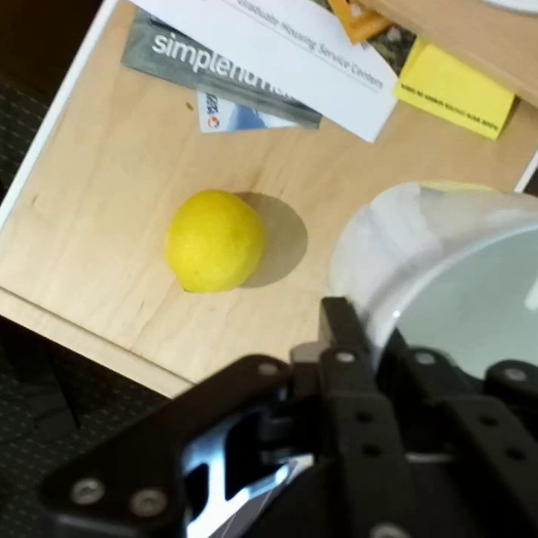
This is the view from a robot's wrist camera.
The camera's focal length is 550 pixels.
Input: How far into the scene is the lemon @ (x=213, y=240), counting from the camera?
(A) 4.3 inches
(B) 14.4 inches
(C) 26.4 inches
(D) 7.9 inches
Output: B
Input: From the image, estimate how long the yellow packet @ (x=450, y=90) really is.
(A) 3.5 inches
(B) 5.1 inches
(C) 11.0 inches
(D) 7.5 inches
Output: A
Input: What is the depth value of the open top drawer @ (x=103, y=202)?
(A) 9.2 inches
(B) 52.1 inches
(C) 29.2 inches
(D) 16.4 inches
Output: D
